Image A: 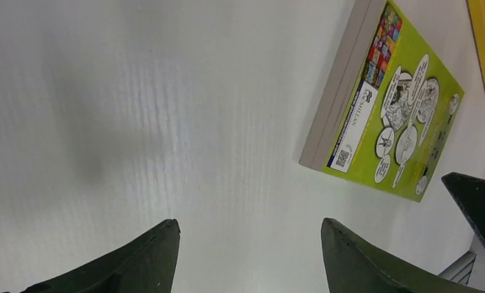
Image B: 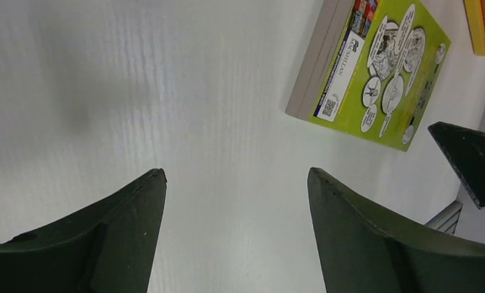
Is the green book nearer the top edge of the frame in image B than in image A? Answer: yes
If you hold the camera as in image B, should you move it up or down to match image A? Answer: up
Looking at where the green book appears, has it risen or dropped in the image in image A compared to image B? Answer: dropped
